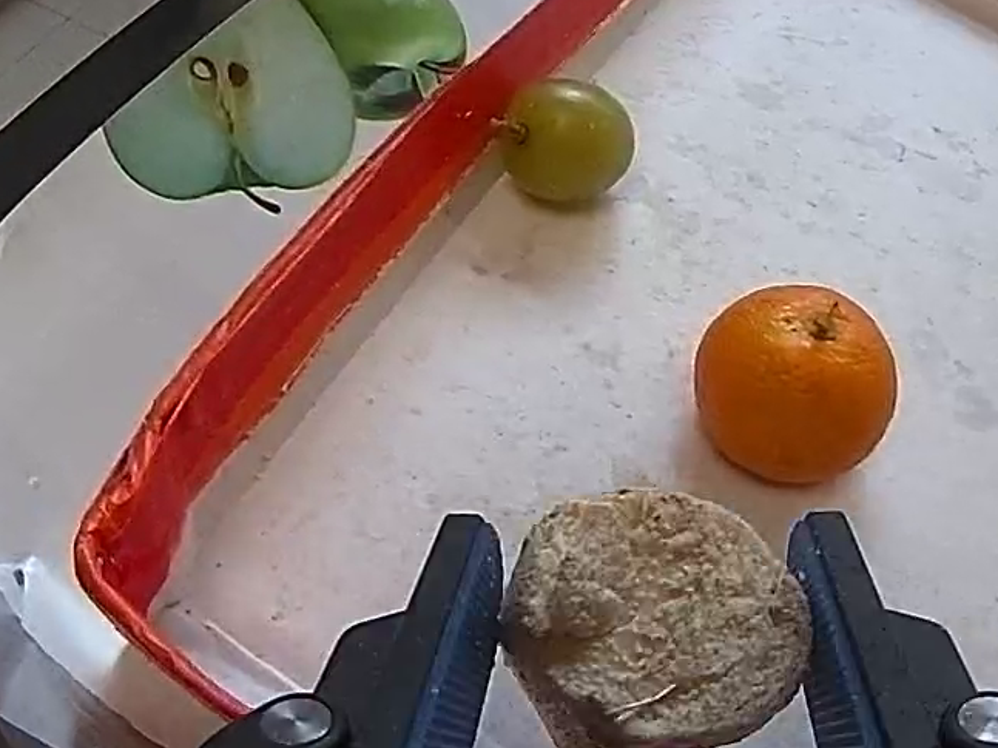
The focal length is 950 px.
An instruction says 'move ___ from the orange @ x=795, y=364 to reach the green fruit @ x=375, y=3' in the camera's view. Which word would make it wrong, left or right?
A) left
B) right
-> B
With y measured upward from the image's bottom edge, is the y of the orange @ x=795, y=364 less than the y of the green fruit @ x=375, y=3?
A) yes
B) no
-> A
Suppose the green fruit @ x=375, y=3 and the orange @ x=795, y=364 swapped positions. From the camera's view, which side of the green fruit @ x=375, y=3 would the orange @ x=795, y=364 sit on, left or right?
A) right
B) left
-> B
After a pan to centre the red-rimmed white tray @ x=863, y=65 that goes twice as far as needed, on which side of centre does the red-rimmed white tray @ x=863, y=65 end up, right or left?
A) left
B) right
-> A
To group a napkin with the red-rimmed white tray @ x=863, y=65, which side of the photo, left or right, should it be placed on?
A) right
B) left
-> A
